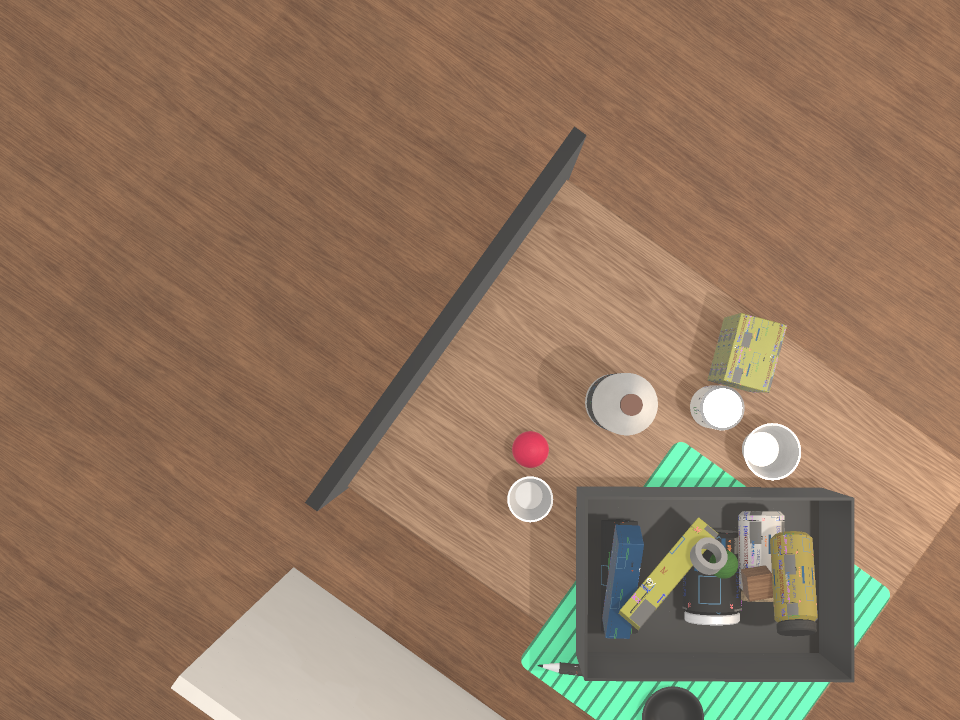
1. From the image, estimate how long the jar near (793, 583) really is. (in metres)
0.15m.
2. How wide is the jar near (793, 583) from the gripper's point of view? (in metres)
0.06m.
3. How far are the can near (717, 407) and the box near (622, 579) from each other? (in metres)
0.29m.
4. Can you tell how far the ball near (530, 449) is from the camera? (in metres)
2.40m.
